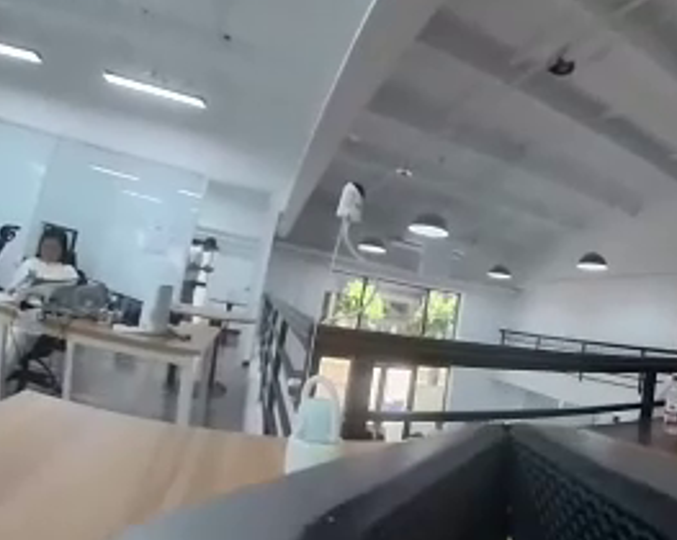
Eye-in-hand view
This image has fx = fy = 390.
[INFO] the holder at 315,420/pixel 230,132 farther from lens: pixel 230,132
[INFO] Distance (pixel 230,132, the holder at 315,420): 566 cm
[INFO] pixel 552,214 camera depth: 582 cm
